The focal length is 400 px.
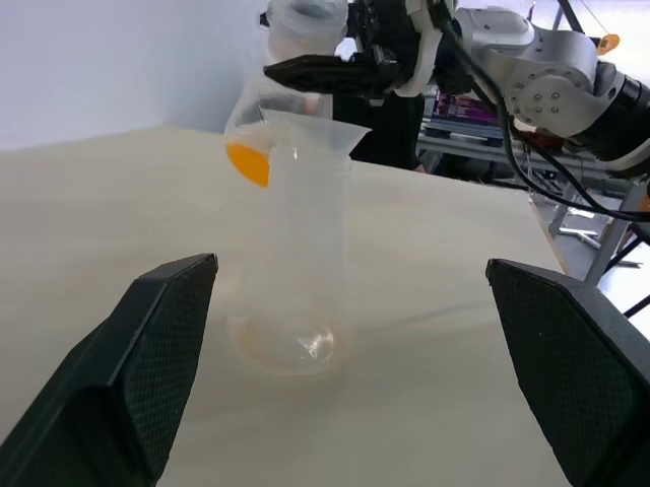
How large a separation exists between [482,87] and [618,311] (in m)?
0.24

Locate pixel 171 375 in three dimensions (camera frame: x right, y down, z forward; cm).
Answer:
(-2.8, 2.4, 7.2)

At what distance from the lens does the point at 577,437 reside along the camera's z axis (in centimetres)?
6.7

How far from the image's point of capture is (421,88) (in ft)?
0.86

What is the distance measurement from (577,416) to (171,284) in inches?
2.96

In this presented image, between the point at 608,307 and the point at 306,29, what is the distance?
0.780 feet

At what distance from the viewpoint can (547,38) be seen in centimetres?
28.2

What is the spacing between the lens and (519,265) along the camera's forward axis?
0.298 feet

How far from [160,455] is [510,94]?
1.009 ft

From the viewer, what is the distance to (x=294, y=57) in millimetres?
251

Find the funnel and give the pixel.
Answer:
(305, 134)

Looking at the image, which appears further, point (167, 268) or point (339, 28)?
point (339, 28)

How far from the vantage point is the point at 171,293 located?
73mm

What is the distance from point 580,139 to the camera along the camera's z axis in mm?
301

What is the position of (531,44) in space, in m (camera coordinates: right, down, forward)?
(0.145, -0.141, 0.277)

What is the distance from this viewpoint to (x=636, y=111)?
0.28 m

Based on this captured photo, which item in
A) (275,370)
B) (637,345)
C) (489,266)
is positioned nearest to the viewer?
(637,345)

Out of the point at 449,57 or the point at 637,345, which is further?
the point at 449,57
